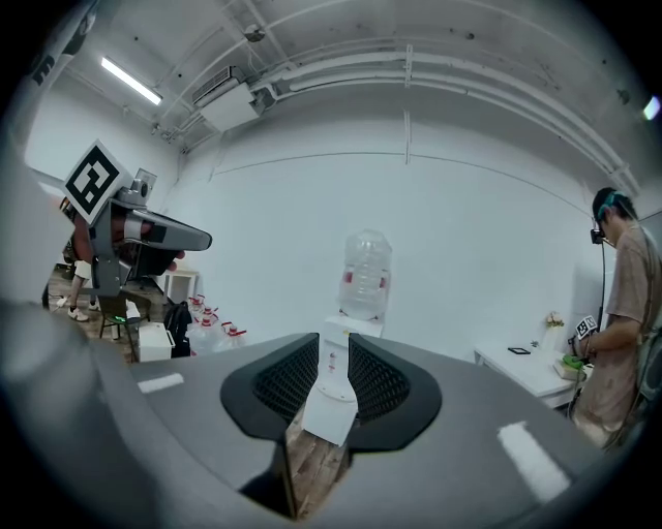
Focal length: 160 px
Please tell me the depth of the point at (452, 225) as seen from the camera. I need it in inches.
The point at (452, 225) sits about 34.5 in away.
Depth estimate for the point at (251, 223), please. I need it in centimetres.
136.5 cm from the camera.
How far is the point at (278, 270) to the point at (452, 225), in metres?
1.304 m
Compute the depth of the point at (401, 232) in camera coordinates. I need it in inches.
The point at (401, 232) sits about 38.3 in away.
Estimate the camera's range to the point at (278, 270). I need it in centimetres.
Looks like 119.6 cm.
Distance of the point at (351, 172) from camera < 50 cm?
No
